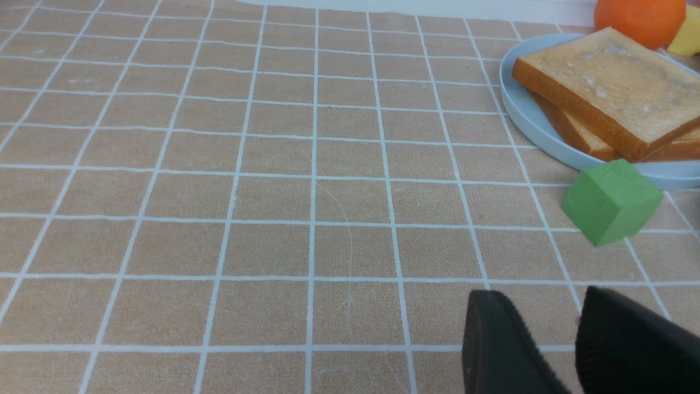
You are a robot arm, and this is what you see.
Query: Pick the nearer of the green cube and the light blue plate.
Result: The green cube is nearer.
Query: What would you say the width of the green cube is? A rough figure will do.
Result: I'd put it at 51 mm.
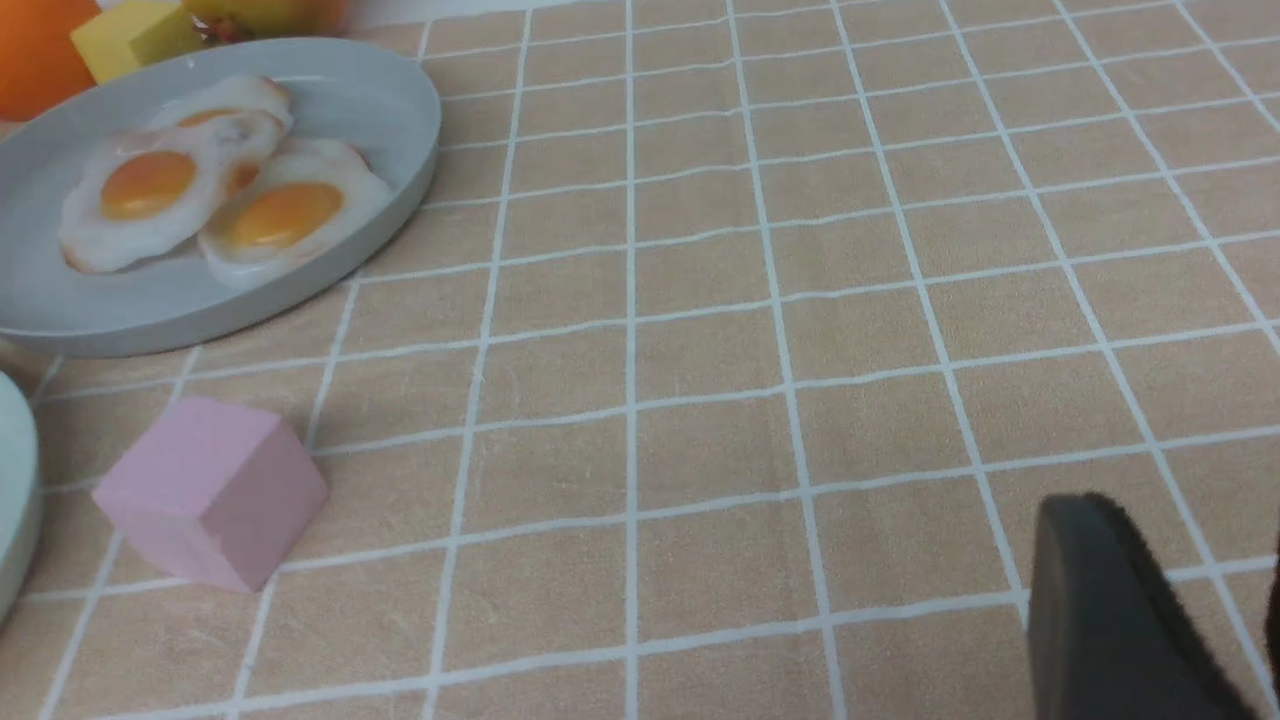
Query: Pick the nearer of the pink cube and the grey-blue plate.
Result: The pink cube is nearer.
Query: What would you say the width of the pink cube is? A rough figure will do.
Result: I'd put it at 48 mm.
